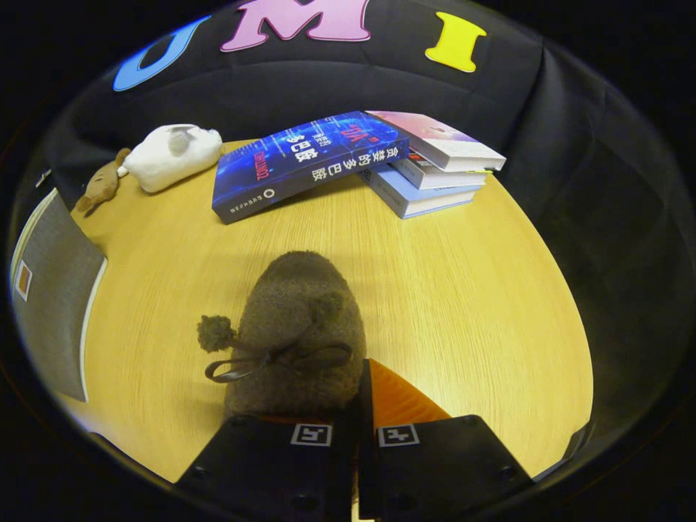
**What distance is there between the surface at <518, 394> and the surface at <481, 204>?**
They're about 0.337 m apart.

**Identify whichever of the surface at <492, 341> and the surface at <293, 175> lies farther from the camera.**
The surface at <293, 175> sits farther back.

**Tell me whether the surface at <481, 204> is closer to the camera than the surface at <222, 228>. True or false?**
False

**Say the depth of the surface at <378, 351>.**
Looks like 0.191 m.

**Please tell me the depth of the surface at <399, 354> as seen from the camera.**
0.190 m, roughly.

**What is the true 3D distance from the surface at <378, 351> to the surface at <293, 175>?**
Straight line: 0.238 m.

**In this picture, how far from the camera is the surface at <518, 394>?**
Roughly 0.155 m.

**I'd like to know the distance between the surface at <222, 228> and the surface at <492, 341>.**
approx 0.350 m

